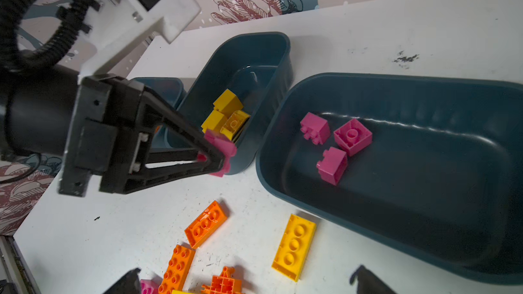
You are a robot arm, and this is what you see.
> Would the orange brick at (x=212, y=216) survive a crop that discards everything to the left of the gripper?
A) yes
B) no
B
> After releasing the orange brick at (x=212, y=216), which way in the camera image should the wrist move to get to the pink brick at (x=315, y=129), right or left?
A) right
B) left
A
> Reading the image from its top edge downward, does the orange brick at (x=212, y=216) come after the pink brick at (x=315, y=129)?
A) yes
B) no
A
